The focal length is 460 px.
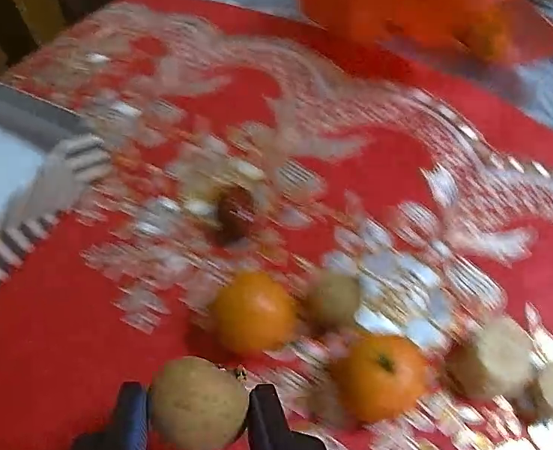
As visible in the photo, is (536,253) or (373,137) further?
(373,137)

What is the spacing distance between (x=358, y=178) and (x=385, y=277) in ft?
0.20

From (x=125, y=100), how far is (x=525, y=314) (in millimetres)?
283

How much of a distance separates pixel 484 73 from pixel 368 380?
0.856 ft

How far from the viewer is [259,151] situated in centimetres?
26.3

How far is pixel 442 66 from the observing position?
308 millimetres

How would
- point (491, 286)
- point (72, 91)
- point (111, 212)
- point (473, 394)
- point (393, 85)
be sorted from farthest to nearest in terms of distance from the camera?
point (72, 91) → point (393, 85) → point (111, 212) → point (491, 286) → point (473, 394)

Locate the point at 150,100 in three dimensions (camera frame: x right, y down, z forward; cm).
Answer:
(-8.4, -8.7, 30.3)

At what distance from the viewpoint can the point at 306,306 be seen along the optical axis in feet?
0.67

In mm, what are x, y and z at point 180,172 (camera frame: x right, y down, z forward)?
(-54, -31, 258)

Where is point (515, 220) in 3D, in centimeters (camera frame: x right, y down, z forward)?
(13.0, -0.6, 22.5)

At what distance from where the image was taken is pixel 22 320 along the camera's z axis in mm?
207

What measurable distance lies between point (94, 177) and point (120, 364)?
119 millimetres

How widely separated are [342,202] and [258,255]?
53 millimetres

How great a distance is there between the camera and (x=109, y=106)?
0.31 meters

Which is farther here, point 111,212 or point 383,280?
point 111,212

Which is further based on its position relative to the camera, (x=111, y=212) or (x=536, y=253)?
(x=111, y=212)

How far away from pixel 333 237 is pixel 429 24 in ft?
0.54

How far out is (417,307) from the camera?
20.0 cm

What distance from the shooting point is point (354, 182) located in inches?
9.62

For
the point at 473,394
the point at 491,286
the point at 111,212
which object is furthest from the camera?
the point at 111,212

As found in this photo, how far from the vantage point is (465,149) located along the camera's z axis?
0.26 meters

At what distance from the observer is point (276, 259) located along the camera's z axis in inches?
8.63
